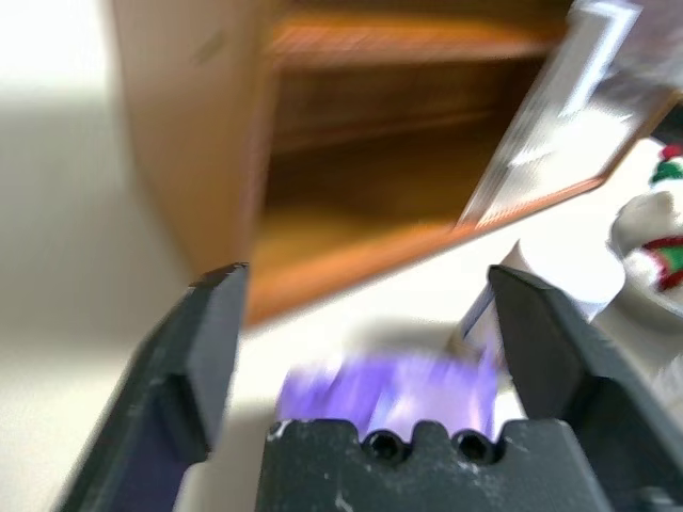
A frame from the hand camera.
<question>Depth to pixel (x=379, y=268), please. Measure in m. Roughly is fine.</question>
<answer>I'd say 0.28 m.</answer>
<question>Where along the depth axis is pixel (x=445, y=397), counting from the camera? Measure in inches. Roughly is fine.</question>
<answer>Looks like 6 in.</answer>
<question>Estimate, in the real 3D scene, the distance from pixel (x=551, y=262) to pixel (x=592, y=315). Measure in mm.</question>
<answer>About 29 mm apart.</answer>
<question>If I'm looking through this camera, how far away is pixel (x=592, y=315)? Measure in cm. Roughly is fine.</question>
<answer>That's 18 cm.</answer>
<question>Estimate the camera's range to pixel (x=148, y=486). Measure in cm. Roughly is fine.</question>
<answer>The depth is 6 cm.</answer>
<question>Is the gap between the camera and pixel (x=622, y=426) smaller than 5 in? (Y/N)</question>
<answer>Y.</answer>
